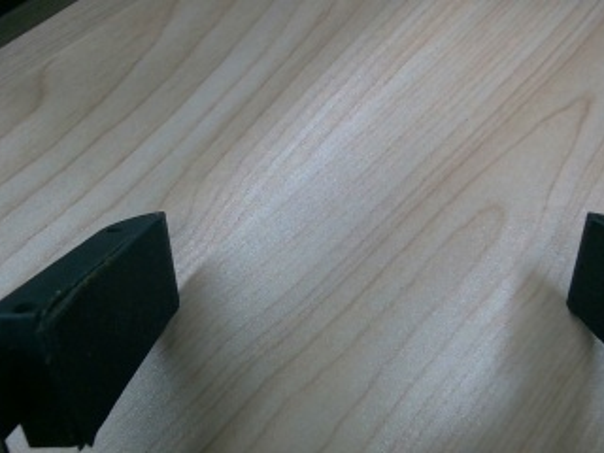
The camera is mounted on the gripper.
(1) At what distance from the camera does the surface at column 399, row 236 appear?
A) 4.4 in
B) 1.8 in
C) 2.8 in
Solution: A)
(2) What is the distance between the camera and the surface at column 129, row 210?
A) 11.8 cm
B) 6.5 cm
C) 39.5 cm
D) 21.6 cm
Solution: A)
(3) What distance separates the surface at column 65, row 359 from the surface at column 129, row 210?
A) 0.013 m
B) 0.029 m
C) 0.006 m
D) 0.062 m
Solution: D)
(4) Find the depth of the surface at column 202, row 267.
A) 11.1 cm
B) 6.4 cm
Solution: A)
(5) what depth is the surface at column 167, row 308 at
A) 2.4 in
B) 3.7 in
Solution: B)
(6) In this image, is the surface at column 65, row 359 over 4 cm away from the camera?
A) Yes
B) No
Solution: A)
